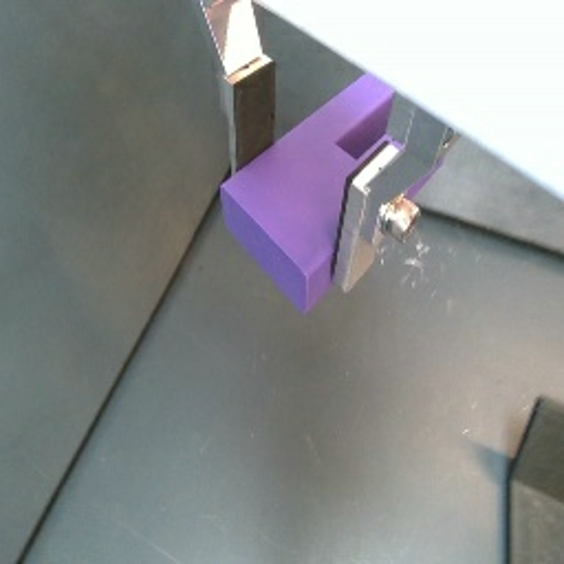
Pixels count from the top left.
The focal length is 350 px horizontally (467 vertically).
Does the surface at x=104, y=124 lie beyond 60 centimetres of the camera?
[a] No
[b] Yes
[a]
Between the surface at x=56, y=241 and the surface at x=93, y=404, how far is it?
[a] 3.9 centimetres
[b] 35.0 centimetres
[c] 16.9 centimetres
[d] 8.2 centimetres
[d]
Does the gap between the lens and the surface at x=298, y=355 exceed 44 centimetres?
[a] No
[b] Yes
[a]
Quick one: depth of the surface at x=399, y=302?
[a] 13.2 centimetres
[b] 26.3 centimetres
[b]
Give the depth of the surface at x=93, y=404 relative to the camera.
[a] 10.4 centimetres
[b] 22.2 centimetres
[b]
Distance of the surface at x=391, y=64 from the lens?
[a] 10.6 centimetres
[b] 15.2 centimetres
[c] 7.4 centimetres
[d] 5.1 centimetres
[c]
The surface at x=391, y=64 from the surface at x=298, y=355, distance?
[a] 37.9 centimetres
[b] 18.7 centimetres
[b]
